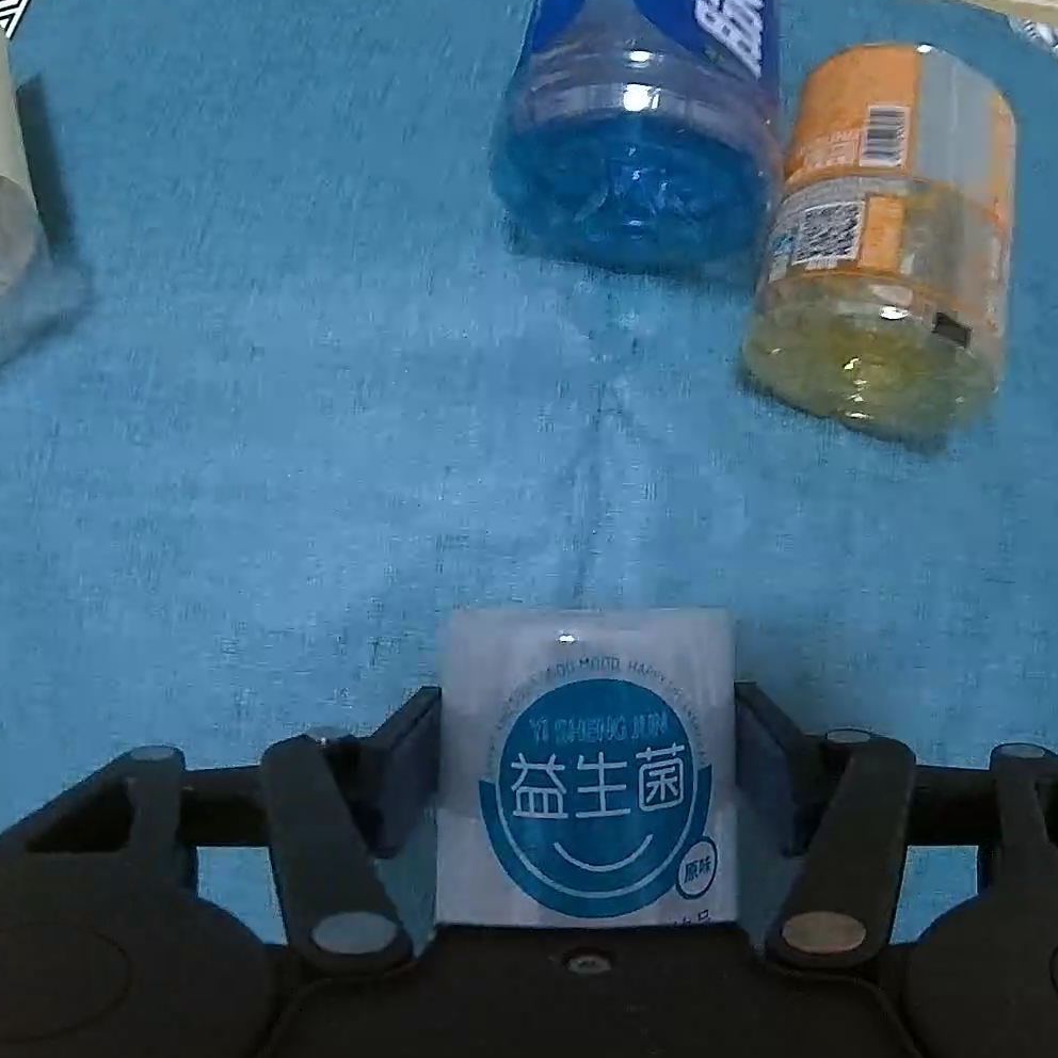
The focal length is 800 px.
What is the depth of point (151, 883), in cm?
6.1
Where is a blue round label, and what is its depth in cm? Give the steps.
Pixel: (596, 797)
Edge pixels: (492, 843), (703, 752)
Size in pixels = sqrt((703 - 492)^2 + (843 - 752)^2) = 230 px
True size: about 3.7 cm
Distance from the camera = focal length * true size / size in pixels = 800 * 3.7 / 230 = 12.9 cm
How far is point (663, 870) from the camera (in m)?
0.118
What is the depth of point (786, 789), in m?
0.103
